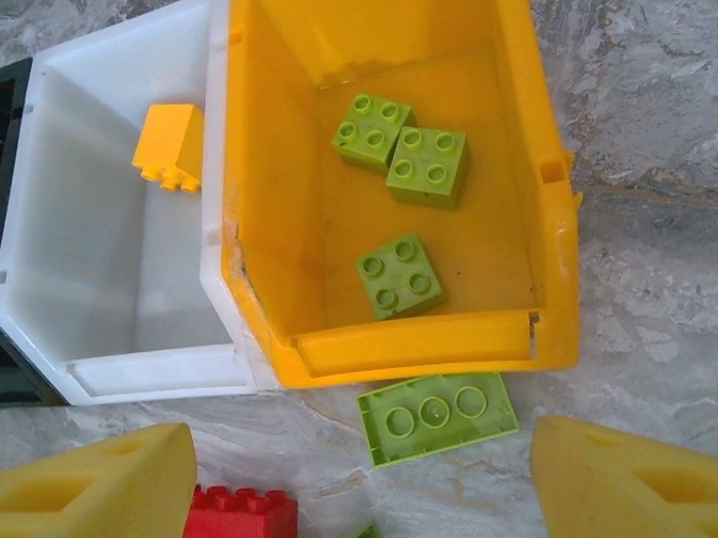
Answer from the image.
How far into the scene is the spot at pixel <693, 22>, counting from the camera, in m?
The spot at pixel <693, 22> is at a depth of 0.221 meters.
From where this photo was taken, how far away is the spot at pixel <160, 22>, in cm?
The camera is separated from the spot at pixel <160, 22> by 22.6 centimeters.
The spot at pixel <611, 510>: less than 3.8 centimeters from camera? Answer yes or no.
No.
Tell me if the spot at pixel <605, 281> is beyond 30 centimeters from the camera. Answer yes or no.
No.
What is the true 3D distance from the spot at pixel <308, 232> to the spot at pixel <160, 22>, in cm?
The segment joining the spot at pixel <308, 232> and the spot at pixel <160, 22> has a length of 12.2 centimeters.
